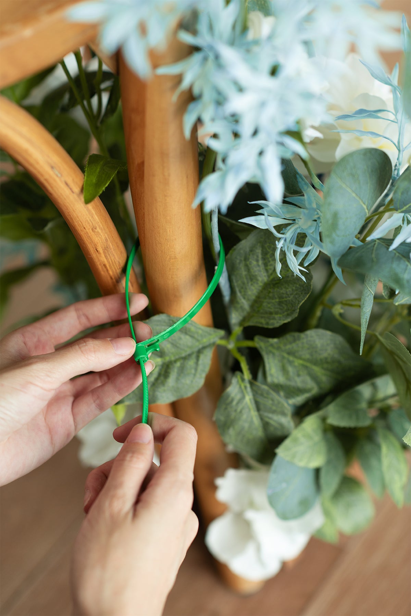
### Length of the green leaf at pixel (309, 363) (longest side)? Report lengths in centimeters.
6.9 cm

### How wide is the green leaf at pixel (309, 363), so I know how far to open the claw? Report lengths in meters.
0.046 m

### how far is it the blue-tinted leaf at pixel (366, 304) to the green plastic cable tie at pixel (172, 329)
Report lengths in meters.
0.113 m

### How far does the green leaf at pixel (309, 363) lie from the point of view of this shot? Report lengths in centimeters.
42.2 cm

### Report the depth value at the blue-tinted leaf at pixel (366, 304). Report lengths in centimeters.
33.3 cm

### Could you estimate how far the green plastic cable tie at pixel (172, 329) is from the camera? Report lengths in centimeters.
37.4 cm

